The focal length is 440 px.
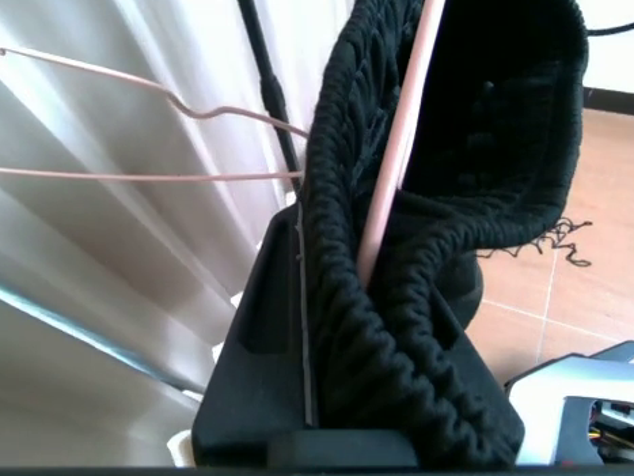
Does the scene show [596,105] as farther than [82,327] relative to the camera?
Yes

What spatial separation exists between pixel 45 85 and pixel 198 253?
506 mm

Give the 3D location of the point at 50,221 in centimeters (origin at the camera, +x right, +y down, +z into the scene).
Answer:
(-37.7, -2.4, 60.8)

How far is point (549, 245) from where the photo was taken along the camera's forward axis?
54.57 inches

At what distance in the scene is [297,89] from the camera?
1.17 meters

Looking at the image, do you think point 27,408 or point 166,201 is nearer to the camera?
point 27,408

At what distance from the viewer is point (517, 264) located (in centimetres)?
137.5

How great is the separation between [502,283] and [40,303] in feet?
3.97

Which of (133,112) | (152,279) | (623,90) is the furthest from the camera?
(623,90)

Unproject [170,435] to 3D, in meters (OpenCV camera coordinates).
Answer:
(-0.361, 0.489, 1.069)

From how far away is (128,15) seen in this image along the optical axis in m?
0.63

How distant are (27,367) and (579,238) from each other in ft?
4.77

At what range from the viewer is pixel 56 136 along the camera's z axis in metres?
0.58

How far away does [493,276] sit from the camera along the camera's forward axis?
1369 mm

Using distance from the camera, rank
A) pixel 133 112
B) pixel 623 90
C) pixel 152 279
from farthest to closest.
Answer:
pixel 623 90 > pixel 152 279 > pixel 133 112

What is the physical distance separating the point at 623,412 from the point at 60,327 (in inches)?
43.25

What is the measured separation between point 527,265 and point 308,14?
96.0 cm

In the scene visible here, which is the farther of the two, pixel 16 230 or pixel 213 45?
pixel 213 45

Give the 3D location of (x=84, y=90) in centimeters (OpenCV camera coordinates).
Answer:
(-32.4, -20.6, 60.2)

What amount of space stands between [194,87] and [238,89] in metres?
0.14

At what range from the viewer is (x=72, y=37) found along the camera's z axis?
1.849 ft

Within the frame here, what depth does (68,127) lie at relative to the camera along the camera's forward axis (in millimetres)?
593

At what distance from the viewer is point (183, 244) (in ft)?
3.01
